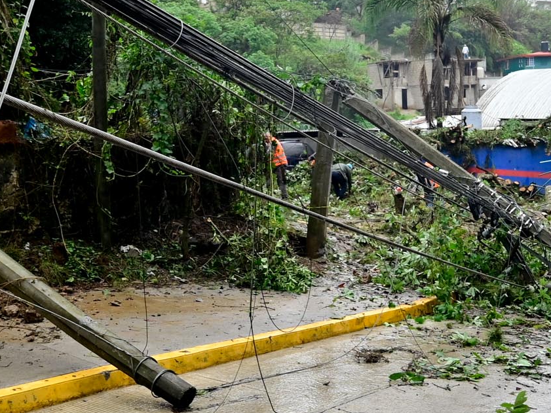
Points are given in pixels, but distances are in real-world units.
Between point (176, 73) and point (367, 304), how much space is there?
351 centimetres

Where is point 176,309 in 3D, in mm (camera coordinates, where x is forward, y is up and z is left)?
(8465, -1076, 1019)

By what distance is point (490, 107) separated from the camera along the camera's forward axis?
36.6 meters

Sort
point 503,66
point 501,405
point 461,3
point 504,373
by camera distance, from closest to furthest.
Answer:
point 501,405
point 504,373
point 461,3
point 503,66

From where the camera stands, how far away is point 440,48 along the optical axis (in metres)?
31.4

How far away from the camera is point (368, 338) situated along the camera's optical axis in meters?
8.12

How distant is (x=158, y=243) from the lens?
10.3 metres

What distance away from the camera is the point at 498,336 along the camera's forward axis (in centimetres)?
782

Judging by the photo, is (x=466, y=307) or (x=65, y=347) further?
(x=466, y=307)

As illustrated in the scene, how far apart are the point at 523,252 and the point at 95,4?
20.0 ft

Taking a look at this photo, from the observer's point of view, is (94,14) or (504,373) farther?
(94,14)

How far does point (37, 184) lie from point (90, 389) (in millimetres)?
3837

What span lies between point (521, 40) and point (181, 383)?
67.6m

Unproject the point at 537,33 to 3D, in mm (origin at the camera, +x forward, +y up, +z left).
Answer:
(69649, 15386, -23250)

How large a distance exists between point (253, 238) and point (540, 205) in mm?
12047

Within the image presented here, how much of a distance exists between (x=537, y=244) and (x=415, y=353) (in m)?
3.46

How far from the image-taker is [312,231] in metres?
11.2

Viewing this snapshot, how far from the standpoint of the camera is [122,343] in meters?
5.59

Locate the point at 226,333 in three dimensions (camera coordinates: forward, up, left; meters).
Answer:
(7.54, -1.18, 0.45)

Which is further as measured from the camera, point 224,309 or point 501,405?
point 224,309

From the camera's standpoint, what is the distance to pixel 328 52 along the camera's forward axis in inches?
1786

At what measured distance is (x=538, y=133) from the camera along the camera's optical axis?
946 inches

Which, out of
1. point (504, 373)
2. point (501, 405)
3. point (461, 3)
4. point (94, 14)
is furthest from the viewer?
point (461, 3)
